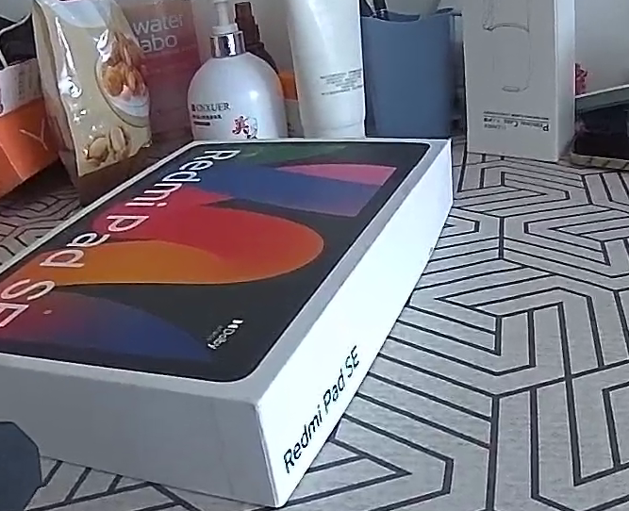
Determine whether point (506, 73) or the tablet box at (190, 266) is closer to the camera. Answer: The tablet box at (190, 266)
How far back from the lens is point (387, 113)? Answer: 56.2 cm
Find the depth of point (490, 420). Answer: 23.4 cm
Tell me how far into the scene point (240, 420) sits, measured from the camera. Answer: 19.4 cm
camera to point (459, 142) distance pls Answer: 54.8 cm
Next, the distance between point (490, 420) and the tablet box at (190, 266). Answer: 13.1 cm
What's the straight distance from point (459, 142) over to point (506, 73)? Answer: 8.3 cm
